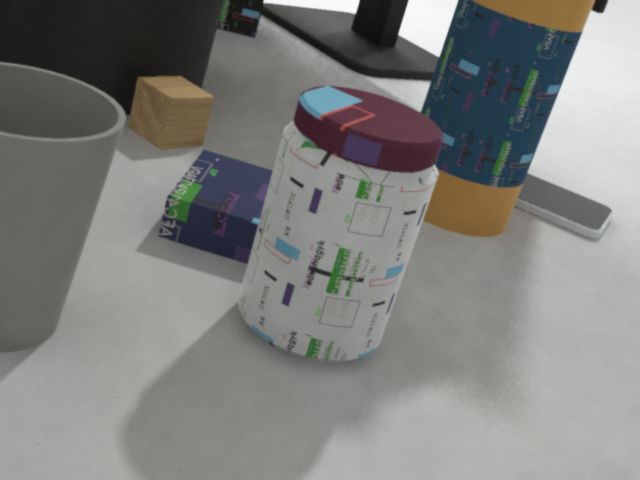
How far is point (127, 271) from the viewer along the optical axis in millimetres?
506

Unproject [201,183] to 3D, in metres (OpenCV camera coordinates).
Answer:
(-0.071, -0.034, 0.567)

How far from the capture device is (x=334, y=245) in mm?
442

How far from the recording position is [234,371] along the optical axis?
450 mm

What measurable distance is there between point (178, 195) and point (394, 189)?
0.523 ft

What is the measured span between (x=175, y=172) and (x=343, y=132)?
9.50 inches

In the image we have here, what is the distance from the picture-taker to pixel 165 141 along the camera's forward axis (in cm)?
66.7

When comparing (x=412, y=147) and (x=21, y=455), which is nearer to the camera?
(x=21, y=455)

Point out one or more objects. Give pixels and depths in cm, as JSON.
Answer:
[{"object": "monitor", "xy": [364, 37], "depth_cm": 111.5}, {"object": "box", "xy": [217, 206], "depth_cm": 54.4}]

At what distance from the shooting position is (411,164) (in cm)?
43.4

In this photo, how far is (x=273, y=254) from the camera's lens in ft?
1.506

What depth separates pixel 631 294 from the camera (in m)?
0.665

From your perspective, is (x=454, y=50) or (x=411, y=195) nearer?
(x=411, y=195)

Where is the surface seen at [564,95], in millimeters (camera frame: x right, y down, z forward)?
(302, -179, 1173)

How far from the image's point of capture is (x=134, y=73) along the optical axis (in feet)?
2.283

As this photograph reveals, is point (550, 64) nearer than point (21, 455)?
No

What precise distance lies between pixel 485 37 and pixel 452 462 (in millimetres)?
309

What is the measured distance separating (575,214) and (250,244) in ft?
1.070
